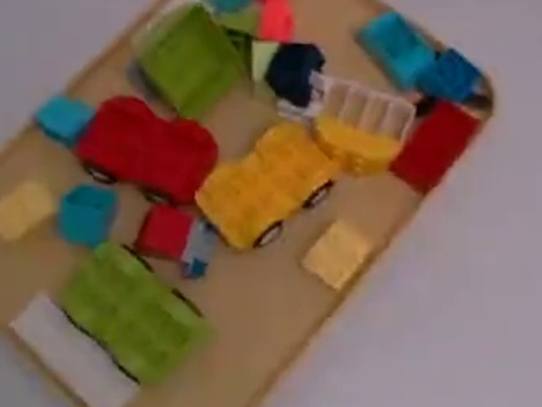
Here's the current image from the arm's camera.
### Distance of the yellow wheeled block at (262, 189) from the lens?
44.3 centimetres.

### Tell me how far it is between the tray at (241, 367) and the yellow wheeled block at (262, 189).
12.2 centimetres.

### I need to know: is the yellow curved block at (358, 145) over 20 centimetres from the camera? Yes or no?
Yes.

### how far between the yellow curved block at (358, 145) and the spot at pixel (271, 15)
12.5 centimetres.

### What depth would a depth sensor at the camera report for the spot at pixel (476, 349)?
43.8 centimetres.

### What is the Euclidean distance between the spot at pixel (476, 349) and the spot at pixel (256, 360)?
15.1 centimetres.

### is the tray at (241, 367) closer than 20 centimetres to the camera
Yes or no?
No.

